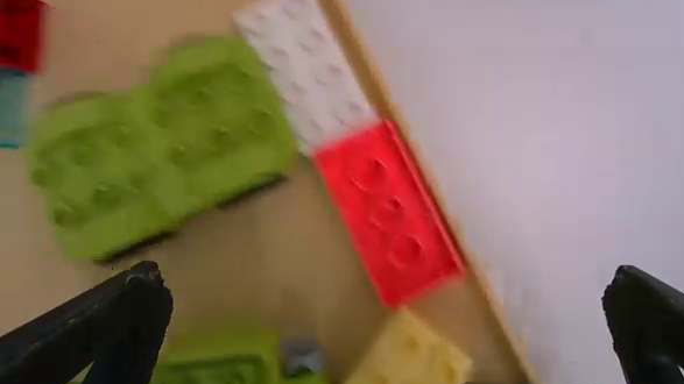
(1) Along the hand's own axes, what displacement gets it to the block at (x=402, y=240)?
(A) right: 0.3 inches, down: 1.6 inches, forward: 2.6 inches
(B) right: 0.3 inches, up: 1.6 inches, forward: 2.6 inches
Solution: A
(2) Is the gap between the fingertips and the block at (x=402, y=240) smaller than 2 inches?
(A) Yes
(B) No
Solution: B
